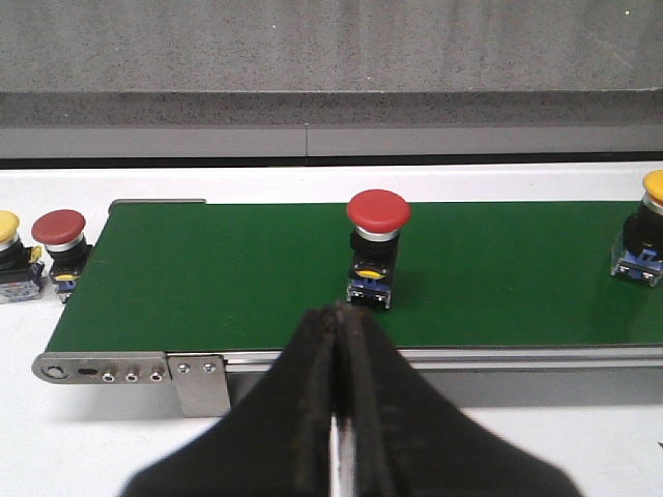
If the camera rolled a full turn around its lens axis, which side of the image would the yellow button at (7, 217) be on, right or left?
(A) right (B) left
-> B
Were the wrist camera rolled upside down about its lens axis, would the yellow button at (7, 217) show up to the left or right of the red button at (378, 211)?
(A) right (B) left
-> A
